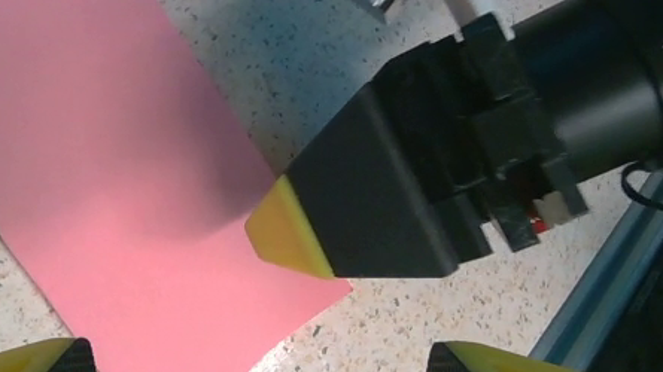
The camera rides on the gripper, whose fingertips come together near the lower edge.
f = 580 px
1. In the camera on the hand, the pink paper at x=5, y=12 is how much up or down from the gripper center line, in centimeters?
up 2.6 cm
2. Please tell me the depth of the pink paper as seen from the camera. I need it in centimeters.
20.2 cm
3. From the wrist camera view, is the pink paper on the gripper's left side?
yes
